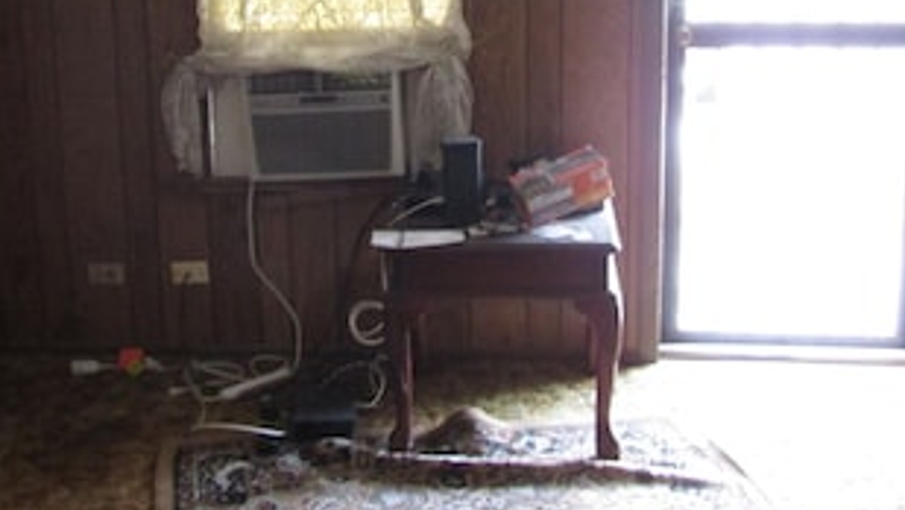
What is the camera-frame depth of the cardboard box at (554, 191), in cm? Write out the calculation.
Edge pixels: (512, 200), (611, 173)
Actual size parallel to the image plane ≈ 25.8 cm
Apparent size = √((611 - 512)² + (200 - 173)²) = 103 px
Focal length ≈ 1230 px
Depth = focal length · actual size / apparent size = 1230 · 25.8 / 103 = 308.1 cm
